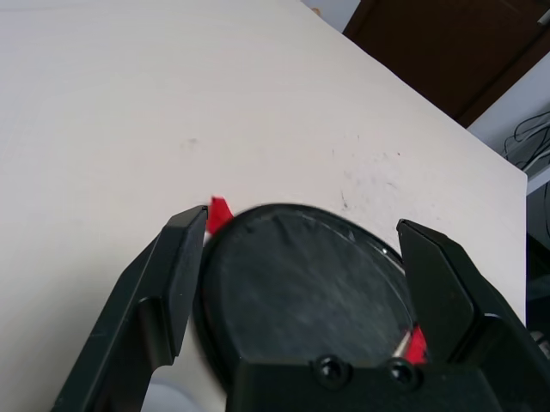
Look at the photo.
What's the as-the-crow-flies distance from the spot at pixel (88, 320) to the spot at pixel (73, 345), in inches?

0.5 inches

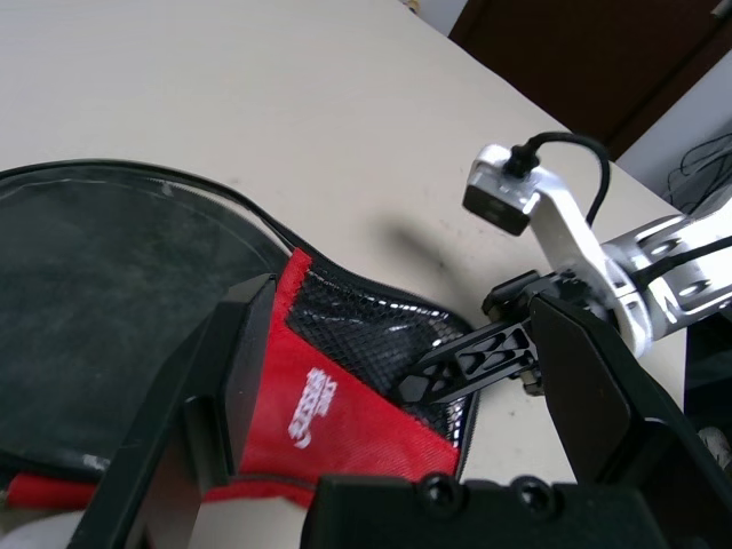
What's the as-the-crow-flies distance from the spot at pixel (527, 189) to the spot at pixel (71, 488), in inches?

10.0 inches

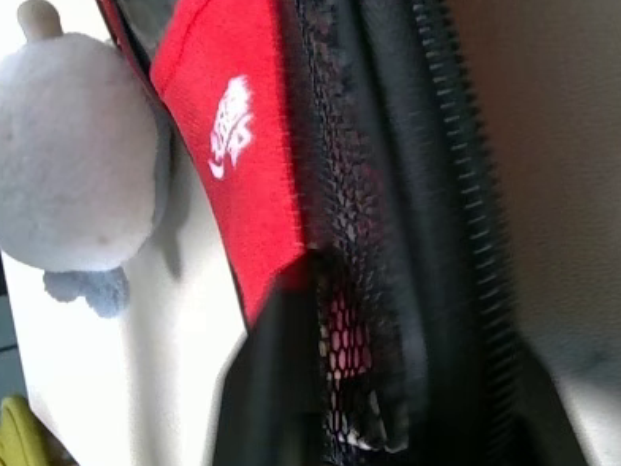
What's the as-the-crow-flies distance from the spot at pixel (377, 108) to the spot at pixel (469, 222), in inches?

0.8 inches

